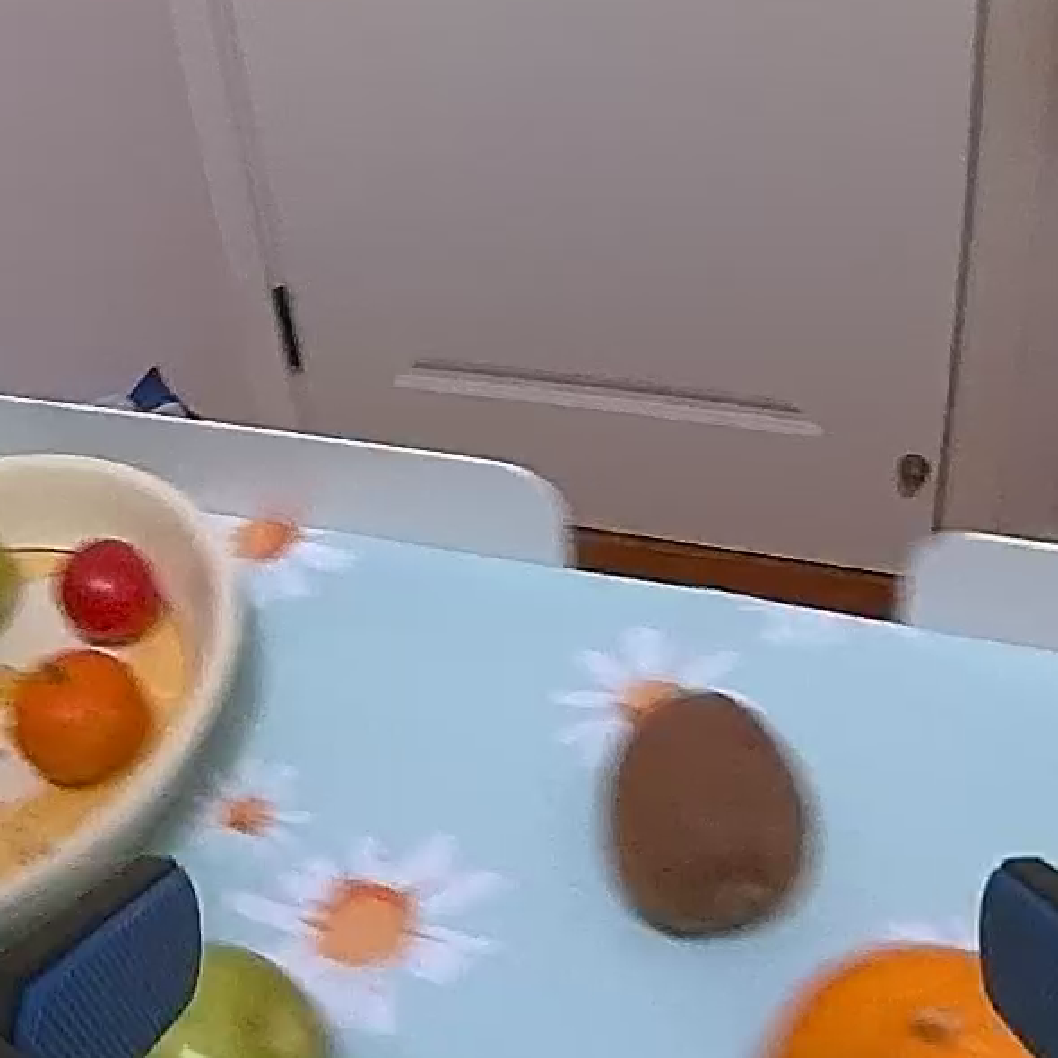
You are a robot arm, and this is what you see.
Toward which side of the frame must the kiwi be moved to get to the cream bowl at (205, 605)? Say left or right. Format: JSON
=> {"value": "left"}
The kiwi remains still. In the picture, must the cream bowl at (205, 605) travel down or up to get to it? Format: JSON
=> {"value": "down"}
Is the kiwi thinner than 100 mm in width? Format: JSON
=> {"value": true}
